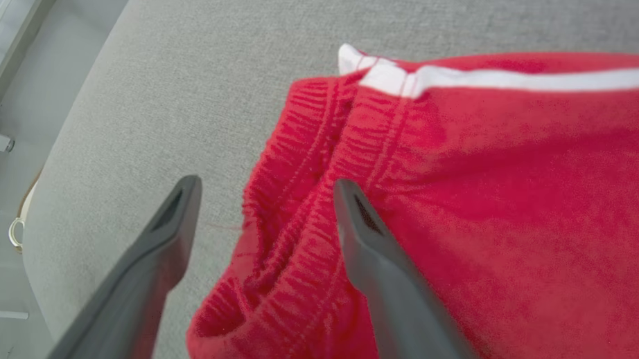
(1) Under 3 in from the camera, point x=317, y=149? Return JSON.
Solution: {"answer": false}
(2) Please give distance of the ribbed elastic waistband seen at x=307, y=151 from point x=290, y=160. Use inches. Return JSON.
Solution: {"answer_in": 0.3}
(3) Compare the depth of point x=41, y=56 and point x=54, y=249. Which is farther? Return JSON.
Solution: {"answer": "point x=41, y=56"}
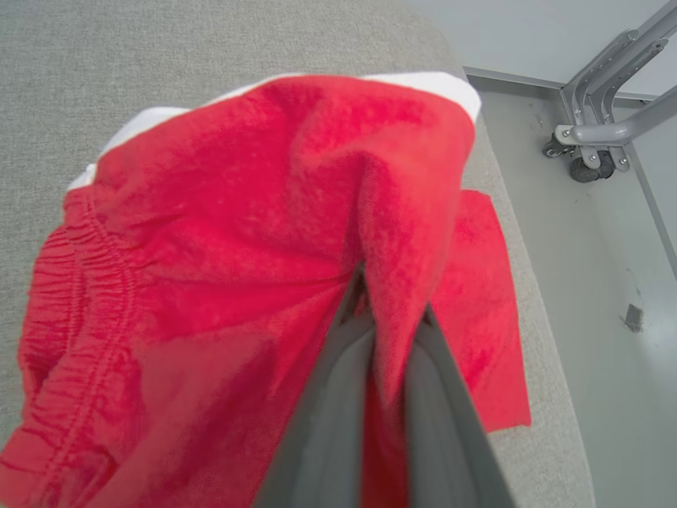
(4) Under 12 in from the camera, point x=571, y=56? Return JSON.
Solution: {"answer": false}
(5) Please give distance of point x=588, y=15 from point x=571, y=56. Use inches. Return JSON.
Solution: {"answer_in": 4.2}
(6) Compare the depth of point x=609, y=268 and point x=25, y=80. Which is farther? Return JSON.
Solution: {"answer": "point x=609, y=268"}
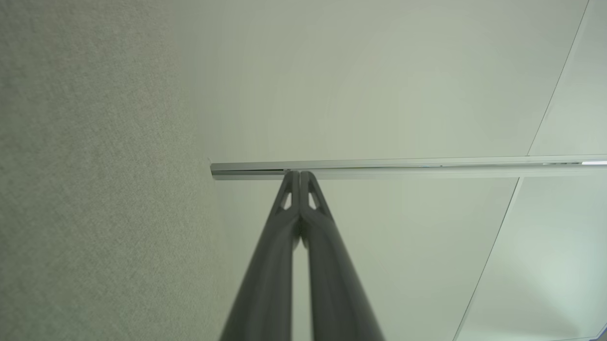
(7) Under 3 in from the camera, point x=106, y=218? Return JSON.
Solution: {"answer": false}
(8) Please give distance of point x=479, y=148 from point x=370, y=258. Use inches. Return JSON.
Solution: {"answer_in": 19.6}
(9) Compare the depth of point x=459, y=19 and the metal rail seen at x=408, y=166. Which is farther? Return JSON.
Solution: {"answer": "metal rail seen at x=408, y=166"}
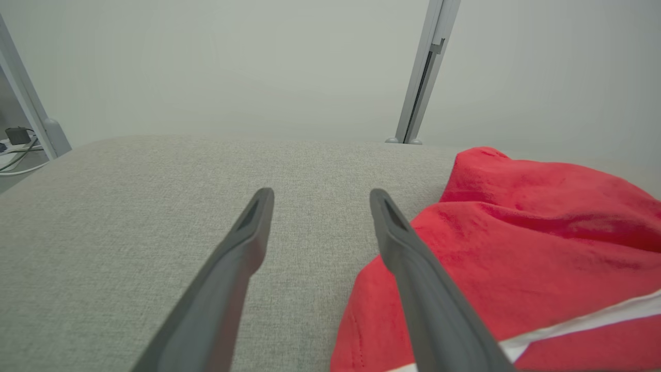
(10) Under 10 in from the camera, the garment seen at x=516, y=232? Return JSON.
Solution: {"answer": true}
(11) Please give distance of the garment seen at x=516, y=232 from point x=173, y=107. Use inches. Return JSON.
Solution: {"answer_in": 29.8}
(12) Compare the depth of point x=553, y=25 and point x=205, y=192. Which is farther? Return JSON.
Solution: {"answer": "point x=553, y=25"}
